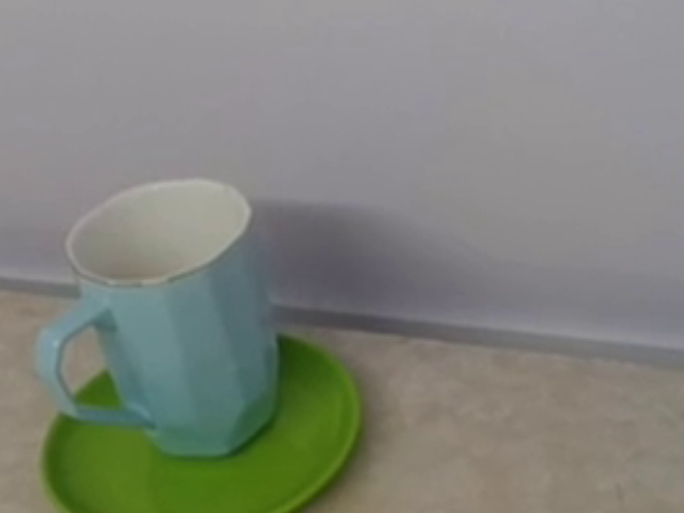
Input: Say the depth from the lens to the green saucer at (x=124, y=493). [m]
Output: 0.596 meters
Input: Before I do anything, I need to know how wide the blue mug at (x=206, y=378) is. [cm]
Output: 9.5 centimeters
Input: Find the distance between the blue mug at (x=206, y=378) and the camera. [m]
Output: 0.565 meters
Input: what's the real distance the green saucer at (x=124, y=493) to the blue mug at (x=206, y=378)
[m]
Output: 0.073 meters
